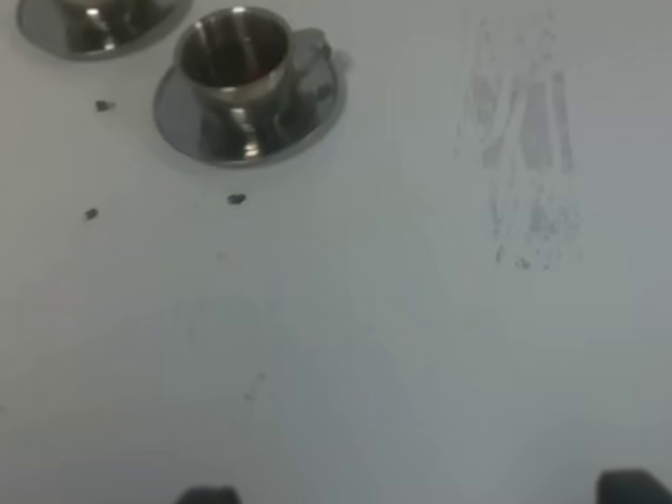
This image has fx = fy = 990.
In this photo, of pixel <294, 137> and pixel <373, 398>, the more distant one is pixel <294, 137>.
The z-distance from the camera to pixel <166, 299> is 17 inches.
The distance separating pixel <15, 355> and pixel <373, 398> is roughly 6 inches.
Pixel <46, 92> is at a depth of 21 inches.
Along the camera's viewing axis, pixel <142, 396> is 16 inches out.
